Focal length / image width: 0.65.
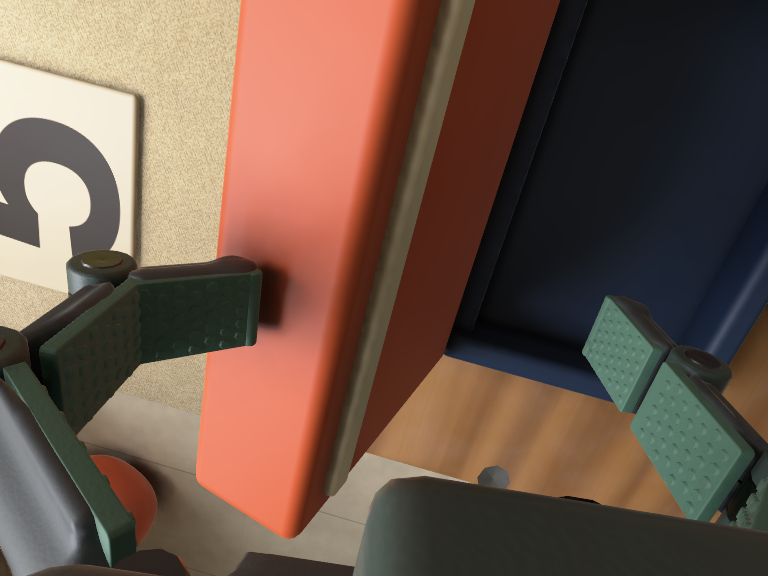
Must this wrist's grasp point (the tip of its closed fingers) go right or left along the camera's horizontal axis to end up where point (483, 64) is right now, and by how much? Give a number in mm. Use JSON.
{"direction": "right", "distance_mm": 24}

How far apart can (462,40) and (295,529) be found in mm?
168

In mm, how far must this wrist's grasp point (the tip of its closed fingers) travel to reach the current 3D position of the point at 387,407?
83

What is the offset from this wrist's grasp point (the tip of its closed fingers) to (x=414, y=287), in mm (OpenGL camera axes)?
(2, 3, -25)

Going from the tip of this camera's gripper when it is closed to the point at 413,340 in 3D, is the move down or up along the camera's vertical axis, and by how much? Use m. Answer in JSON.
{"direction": "down", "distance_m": 0.022}

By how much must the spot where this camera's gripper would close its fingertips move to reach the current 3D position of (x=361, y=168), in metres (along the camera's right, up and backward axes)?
(-0.015, 0.032, 0.046)

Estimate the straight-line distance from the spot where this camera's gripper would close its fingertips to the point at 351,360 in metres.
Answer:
0.03

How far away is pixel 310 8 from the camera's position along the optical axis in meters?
0.12

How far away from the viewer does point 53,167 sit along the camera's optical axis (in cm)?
121.1

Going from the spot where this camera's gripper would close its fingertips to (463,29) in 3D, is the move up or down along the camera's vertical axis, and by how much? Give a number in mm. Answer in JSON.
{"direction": "up", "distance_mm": 68}

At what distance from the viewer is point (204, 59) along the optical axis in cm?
108.4

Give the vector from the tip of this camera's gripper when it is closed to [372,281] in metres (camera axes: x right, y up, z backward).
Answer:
(-0.013, 0.004, 0.020)

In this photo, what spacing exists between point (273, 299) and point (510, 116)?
15.1 cm

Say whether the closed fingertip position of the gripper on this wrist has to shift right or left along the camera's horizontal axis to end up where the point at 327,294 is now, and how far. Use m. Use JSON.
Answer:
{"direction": "left", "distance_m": 0.026}

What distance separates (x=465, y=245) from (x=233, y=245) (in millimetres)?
135

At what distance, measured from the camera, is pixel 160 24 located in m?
1.07

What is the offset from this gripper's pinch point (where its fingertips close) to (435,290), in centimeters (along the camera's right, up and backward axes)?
(1.4, 0.1, -6.0)

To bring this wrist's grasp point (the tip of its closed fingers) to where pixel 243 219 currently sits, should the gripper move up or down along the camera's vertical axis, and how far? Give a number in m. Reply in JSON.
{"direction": "up", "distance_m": 0.022}

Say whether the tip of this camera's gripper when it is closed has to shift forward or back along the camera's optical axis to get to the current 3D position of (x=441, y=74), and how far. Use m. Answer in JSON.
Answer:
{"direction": "back", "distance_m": 0.045}

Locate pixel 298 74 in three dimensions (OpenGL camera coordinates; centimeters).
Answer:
(-2.1, 5.3, -12.6)
